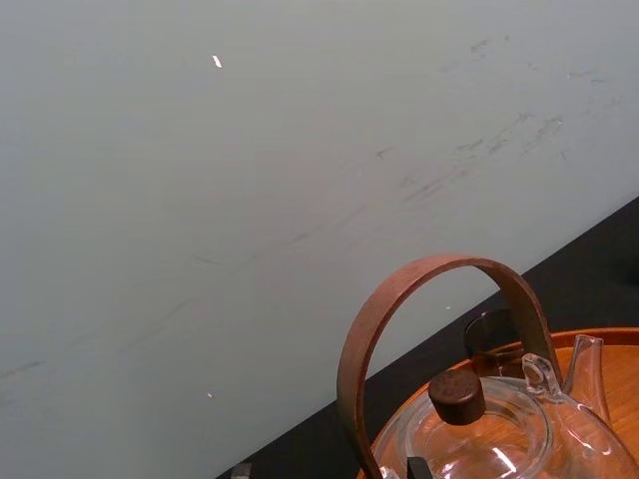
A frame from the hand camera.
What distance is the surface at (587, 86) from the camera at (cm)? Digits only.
46
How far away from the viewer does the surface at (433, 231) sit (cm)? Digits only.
43
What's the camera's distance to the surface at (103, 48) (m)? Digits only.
0.31
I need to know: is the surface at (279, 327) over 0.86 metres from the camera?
Nope
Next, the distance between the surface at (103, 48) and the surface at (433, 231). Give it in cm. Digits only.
35
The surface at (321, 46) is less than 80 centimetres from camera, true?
Yep
